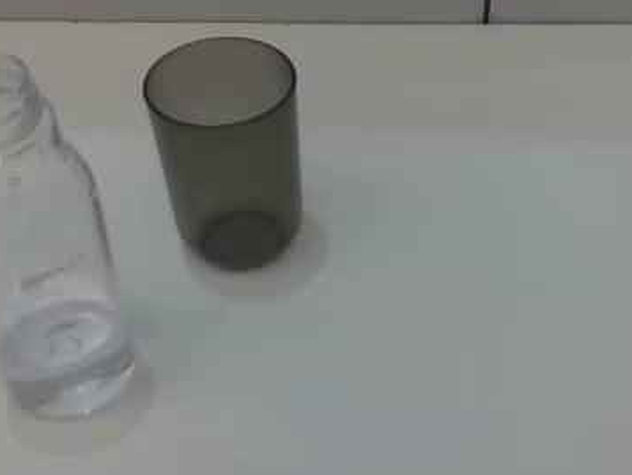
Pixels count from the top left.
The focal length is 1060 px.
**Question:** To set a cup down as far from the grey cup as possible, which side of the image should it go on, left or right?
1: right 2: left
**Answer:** 1

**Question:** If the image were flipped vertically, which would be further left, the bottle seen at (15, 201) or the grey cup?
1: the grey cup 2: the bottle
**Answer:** 2

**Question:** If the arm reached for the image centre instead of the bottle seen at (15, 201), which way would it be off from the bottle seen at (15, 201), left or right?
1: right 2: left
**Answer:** 1

